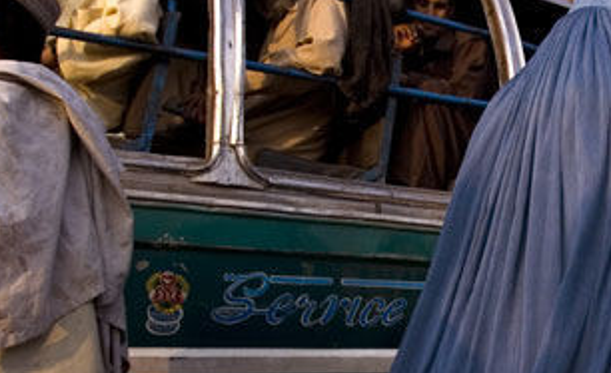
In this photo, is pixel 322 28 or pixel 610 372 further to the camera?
pixel 322 28

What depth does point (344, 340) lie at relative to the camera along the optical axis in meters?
3.27

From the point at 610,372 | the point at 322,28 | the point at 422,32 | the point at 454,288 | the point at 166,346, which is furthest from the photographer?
the point at 422,32

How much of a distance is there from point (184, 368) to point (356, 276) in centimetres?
73

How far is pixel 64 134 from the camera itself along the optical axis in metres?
2.05

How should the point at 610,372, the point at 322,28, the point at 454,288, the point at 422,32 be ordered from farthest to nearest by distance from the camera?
the point at 422,32, the point at 322,28, the point at 454,288, the point at 610,372

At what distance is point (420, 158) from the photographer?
3840 mm

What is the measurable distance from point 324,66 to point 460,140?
776 millimetres

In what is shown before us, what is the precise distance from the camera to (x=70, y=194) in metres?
2.09

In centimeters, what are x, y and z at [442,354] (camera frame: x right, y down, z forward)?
(24, 30, 165)

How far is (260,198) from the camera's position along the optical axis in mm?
3120

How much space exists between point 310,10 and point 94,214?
1.81m

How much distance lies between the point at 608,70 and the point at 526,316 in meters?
0.51

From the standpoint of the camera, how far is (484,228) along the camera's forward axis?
1.71 m

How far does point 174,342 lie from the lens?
2.87 meters

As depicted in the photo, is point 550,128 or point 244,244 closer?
point 550,128

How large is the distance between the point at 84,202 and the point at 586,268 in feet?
3.64

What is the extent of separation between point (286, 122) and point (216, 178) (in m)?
0.68

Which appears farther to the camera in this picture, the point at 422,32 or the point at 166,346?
the point at 422,32

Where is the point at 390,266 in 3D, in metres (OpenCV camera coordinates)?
(0.31, 0.29, 3.40)

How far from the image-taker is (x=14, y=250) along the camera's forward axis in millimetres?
1888

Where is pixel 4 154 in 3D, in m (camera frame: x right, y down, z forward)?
(-0.59, -0.06, 1.92)

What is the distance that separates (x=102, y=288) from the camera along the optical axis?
204cm
